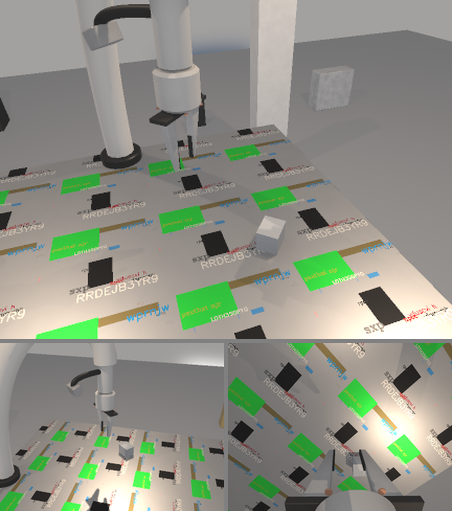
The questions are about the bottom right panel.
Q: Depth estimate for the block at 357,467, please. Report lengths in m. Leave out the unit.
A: 0.313
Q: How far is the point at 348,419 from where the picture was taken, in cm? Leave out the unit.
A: 31.0
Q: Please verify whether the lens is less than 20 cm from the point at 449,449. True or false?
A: false
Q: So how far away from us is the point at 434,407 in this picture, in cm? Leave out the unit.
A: 30.0
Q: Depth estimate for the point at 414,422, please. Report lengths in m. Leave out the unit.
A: 0.312
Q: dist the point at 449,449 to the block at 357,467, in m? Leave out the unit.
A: 0.239
